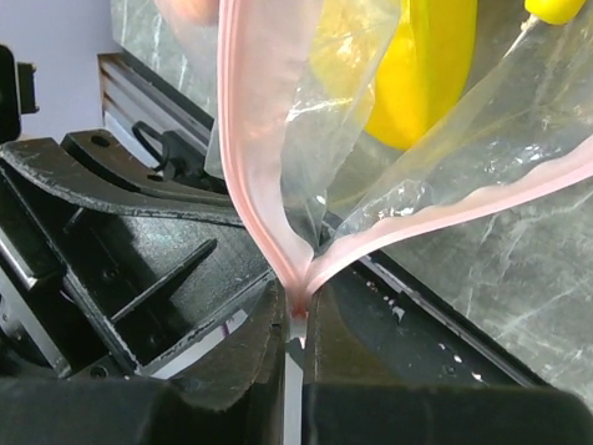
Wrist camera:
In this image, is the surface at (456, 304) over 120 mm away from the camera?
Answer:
Yes.
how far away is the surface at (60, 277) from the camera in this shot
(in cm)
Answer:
About 17.7 cm.
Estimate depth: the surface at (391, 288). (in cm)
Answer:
About 29.6 cm.
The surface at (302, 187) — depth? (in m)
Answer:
About 0.154 m.
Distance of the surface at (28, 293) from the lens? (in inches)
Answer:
About 6.9 in.
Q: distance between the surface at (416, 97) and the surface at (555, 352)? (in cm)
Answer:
About 13.8 cm.
